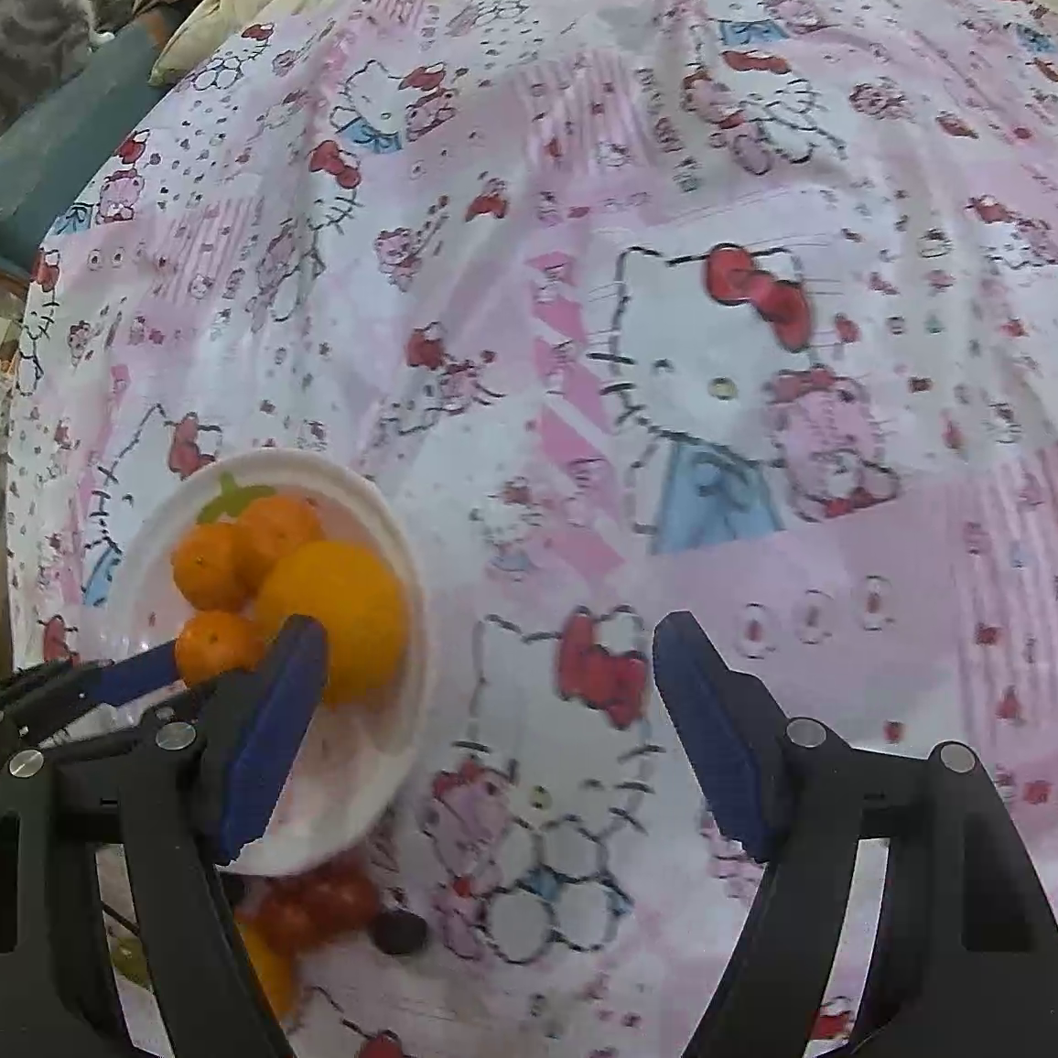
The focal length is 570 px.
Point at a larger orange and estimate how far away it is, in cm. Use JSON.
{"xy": [341, 585], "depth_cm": 19.0}
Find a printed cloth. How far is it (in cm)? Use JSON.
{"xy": [779, 287], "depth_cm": 19.8}
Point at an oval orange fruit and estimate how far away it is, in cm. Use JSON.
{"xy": [204, 572], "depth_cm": 23.7}
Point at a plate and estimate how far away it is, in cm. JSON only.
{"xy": [357, 750], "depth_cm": 20.9}
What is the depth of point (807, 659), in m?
0.16
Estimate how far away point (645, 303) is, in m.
0.22
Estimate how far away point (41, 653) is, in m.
0.26
